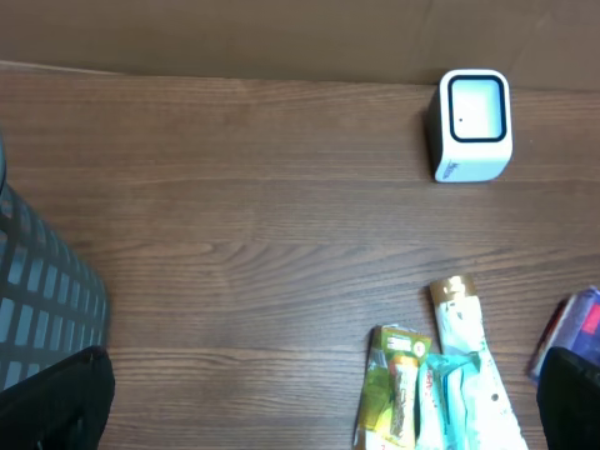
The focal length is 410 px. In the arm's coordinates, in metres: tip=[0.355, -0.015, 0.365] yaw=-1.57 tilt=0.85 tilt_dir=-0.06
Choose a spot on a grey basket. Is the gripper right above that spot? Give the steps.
Grey basket: pixel (13, 304)
Where the gripper would land: (290, 390)
Error right in the image ~ -0.185 m
Error up in the image ~ 0.046 m
Image right, in the arm's axes = (cos(yaw), sin(yaw)) = (cos(-1.57), sin(-1.57)) = (0.001, -1.000)
Image up, in the arm's axes = (-sin(yaw), cos(yaw)) = (1.000, 0.001)
Move = error right * image right + error up * image up = -0.185 * (0.001, -1.000) + 0.046 * (1.000, 0.001) = (0.046, 0.185) m
Goal = tip + move = (0.355, -0.015) + (0.046, 0.185) = (0.401, 0.170) m
Length of the move = sqrt(0.046**2 + 0.185**2) = 0.191 m
Lined up (within 0.02 m)? 0.191 >= 0.02, so no
